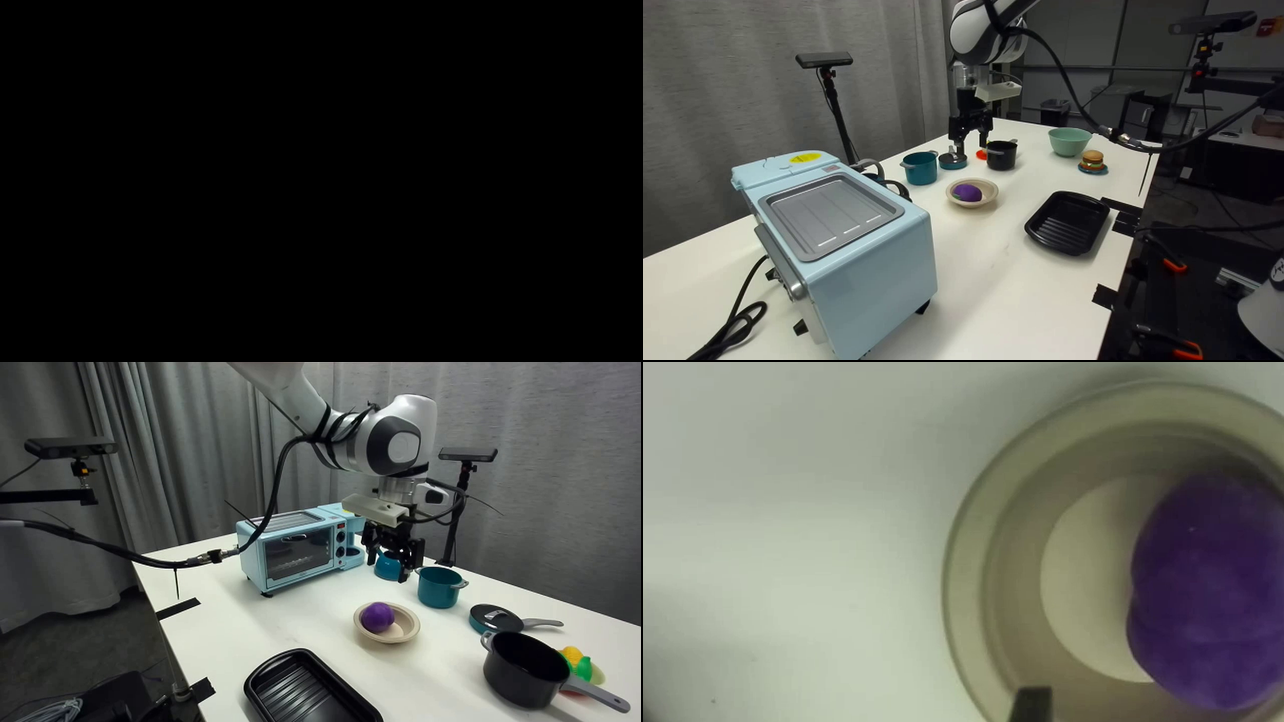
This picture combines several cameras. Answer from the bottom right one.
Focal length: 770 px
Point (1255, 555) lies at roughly 9.6 in from the camera.
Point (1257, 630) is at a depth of 9.8 in.
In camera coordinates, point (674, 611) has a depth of 13.4 in.
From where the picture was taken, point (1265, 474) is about 10.7 in away.
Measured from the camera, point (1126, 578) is 12.2 in away.
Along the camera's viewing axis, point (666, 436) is 12.8 in out.
